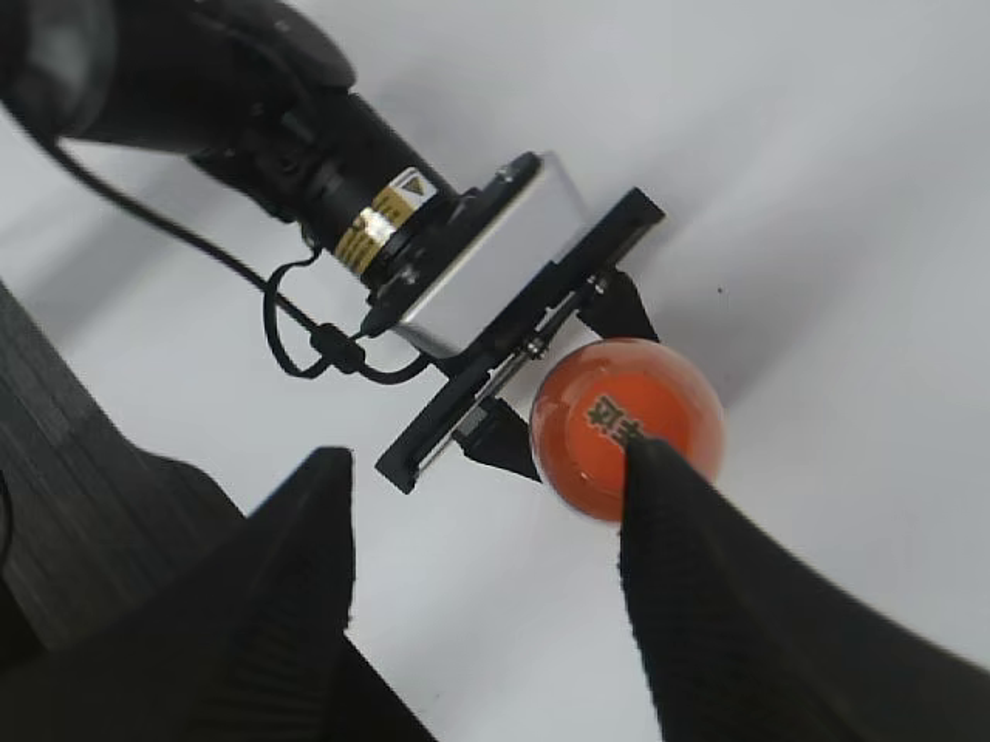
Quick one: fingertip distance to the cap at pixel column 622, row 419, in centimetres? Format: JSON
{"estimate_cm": 6.9}

